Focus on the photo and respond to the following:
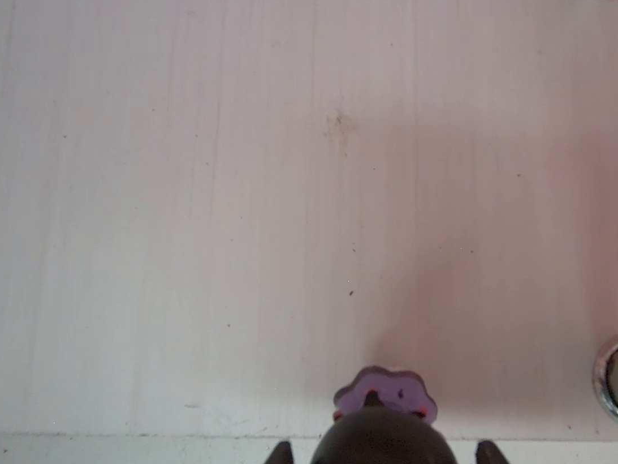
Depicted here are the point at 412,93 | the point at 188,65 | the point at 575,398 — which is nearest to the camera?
the point at 575,398

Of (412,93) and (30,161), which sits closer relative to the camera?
(412,93)

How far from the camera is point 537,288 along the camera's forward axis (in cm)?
13.0

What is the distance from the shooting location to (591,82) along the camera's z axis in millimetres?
139

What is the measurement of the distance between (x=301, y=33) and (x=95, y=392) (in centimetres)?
15.4

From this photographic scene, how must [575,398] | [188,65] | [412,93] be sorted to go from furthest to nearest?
[188,65] → [412,93] → [575,398]

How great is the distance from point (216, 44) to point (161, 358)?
120 millimetres

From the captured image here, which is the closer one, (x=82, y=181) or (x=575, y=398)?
(x=575, y=398)

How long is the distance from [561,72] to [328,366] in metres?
0.14

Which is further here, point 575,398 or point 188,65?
point 188,65

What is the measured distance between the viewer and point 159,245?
0.16 meters

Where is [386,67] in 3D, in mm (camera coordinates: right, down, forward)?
(33, -64, 157)

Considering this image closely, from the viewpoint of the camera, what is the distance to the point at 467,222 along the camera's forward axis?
0.14 m

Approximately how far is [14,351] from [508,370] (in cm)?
18.5

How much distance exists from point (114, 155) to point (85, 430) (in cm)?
9.8

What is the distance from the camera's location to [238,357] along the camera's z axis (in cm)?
14.9

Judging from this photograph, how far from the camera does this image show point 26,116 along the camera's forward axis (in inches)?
7.19

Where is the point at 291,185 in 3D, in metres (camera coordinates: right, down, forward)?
(-0.006, -0.017, 0.156)

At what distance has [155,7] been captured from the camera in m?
0.18

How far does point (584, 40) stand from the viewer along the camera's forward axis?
142 millimetres

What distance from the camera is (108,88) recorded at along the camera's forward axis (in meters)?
0.18

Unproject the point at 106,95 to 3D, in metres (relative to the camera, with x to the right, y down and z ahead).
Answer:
(-0.080, -0.052, 0.178)

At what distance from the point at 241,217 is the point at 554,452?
0.628ft
